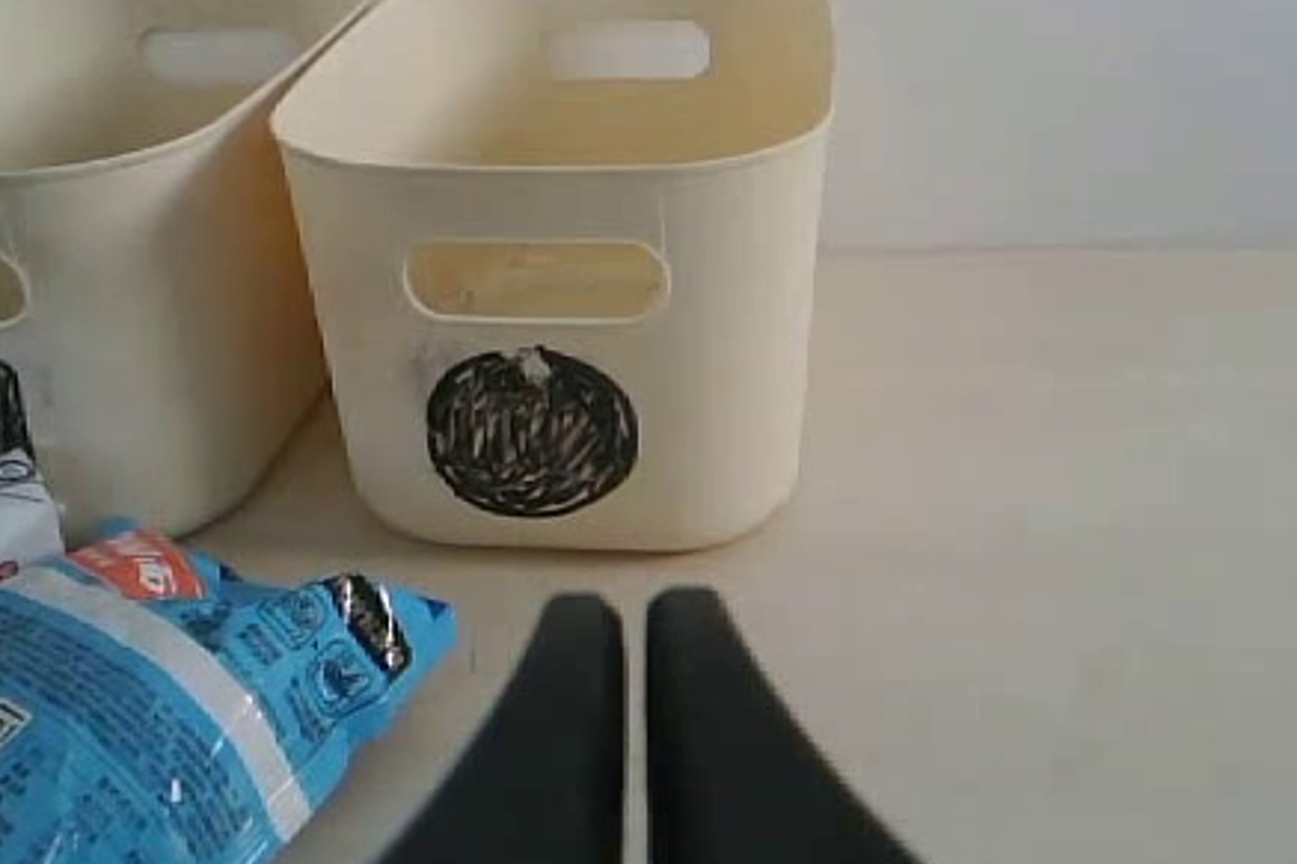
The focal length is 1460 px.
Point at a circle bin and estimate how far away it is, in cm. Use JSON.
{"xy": [583, 96], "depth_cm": 65.0}
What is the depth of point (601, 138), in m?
0.656
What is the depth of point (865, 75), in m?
0.656
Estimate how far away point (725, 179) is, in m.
0.413
